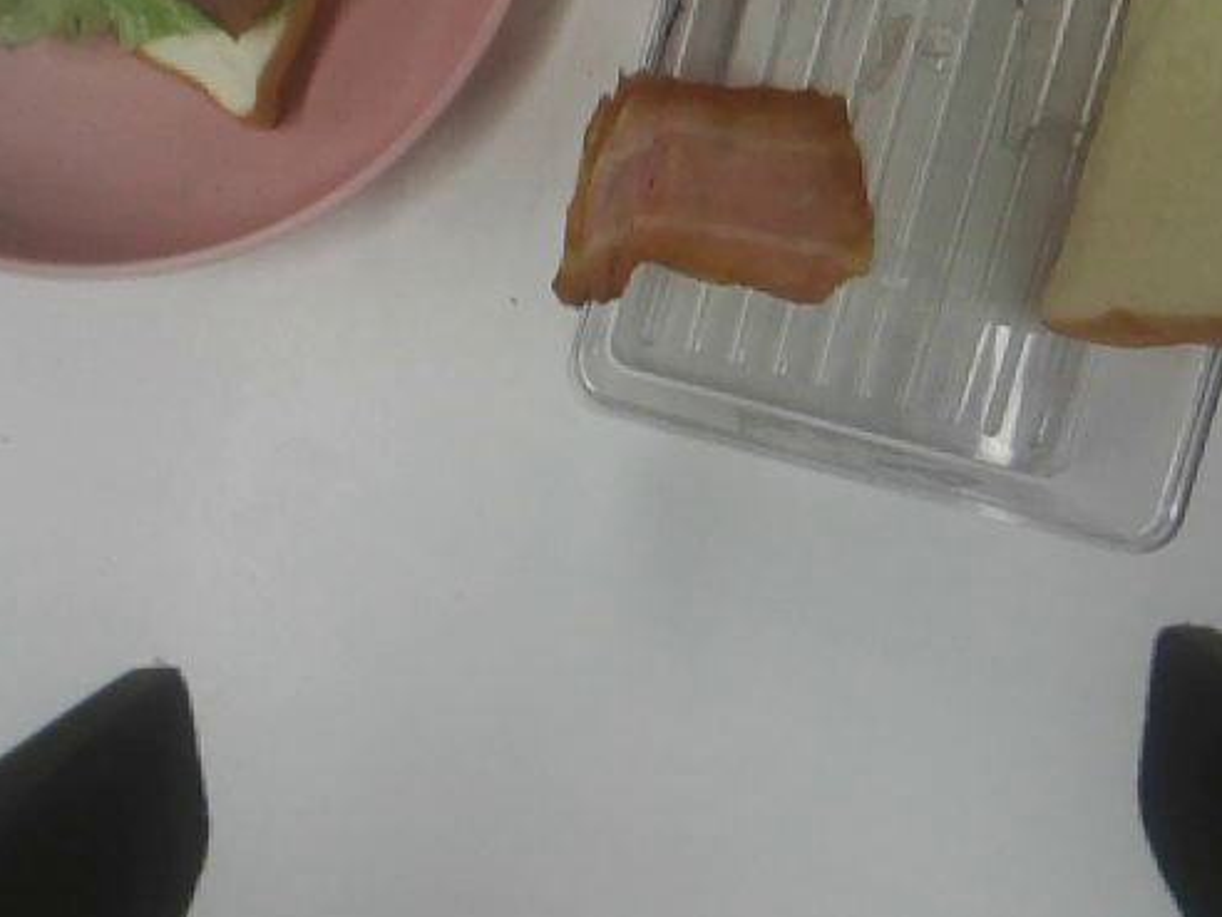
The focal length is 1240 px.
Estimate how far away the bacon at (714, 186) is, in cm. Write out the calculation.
Physical span ≈ 4.6 cm
Edge pixels: (714, 85), (714, 282)
Span in pixels = 282 - 85 = 197 px
Distance = focal length × physical span / span in pixels = 1240 × 4.6 / 197 = 29.0 cm
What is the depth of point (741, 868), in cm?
32.2
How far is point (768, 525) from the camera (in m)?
0.31
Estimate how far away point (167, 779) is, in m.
0.11
